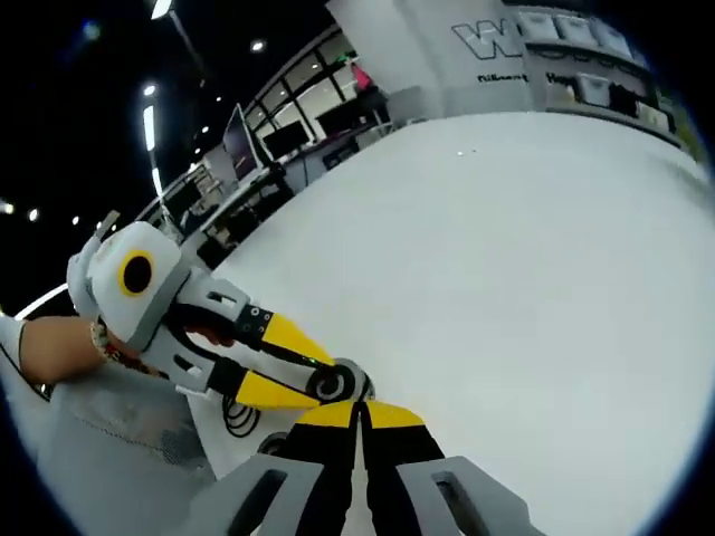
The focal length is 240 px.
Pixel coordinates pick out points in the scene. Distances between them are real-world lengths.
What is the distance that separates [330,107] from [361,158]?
332.3 cm

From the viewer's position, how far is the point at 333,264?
0.884 feet

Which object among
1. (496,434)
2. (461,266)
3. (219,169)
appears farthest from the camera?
(219,169)

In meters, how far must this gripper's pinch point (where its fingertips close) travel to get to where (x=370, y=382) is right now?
0.012

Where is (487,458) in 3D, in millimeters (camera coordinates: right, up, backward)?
(63, -86, -81)

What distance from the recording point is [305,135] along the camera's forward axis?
2369 mm

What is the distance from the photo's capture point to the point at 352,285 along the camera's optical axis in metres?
0.225

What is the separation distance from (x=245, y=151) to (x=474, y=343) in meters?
0.776

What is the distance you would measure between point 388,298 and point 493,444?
136 mm

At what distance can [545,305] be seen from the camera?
12.1 centimetres

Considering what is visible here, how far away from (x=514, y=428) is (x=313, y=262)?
10.56 inches

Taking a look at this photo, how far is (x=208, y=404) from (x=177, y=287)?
14.2 centimetres

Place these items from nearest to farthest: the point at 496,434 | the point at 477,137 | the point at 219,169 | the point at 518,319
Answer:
the point at 496,434 → the point at 518,319 → the point at 477,137 → the point at 219,169

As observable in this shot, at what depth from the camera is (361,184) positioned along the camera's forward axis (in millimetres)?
449

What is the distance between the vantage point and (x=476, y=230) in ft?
0.669

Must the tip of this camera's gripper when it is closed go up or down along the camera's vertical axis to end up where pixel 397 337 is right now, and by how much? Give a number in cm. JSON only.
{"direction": "up", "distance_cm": 2.4}

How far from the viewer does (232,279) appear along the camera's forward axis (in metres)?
0.396

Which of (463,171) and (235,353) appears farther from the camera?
(463,171)

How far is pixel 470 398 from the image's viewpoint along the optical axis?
0.109m

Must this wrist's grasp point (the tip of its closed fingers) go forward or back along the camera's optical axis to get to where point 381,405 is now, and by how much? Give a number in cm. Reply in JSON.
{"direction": "back", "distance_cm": 2.7}

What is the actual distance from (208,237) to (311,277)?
3582mm

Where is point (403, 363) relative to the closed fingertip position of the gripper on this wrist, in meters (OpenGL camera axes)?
(0.024, 0.011, -0.019)

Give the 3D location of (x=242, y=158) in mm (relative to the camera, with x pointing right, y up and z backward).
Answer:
(-390, 420, -633)

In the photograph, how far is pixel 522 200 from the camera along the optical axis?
0.205 m

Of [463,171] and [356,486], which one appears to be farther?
[463,171]

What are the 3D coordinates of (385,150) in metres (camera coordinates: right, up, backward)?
(0.077, 0.406, -0.630)

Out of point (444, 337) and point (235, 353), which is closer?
point (444, 337)
